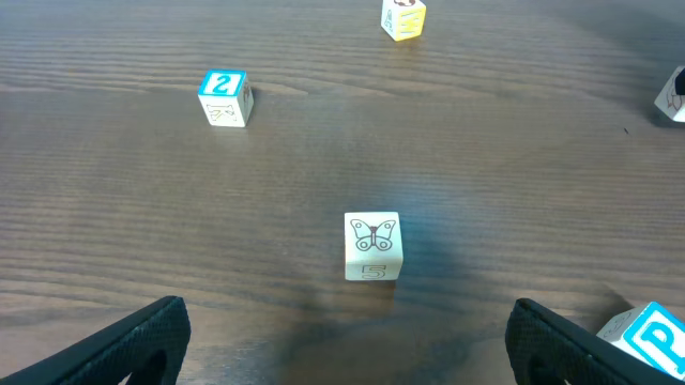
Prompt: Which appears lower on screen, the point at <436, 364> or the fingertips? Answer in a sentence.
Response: The point at <436, 364> is lower in the photo.

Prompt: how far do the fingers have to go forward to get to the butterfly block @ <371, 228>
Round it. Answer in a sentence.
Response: The butterfly block @ <371, 228> lies ahead of the gripper tips, along the gripper axis, by 9 cm.

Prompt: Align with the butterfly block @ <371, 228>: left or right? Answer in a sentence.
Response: In this image, the butterfly block @ <371, 228> sits on the gripper's right.

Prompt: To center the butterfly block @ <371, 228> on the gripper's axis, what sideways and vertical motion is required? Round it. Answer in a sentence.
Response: The sideways and vertical offset from the gripper's axis to the butterfly block @ <371, 228> is 1 cm right and 3 cm down.

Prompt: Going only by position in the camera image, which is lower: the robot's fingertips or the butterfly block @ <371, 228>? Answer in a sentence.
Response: In the camera image, the robot's fingertips appear lower than the butterfly block @ <371, 228>.

